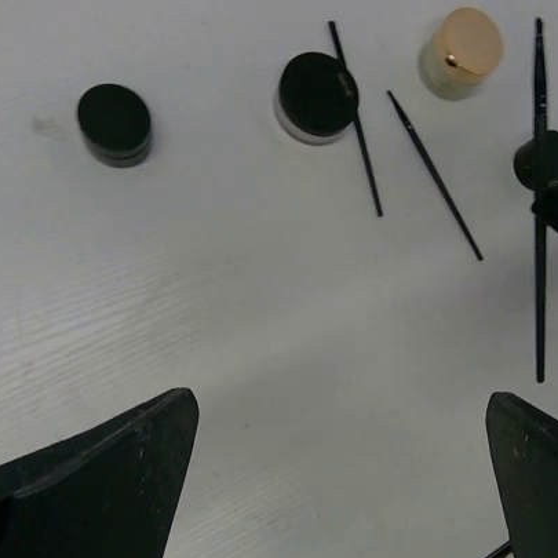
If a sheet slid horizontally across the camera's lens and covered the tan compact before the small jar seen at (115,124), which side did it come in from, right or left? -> Right.
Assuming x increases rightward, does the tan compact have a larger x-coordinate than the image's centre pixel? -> Yes.
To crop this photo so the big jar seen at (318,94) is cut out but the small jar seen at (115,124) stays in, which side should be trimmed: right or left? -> Right.
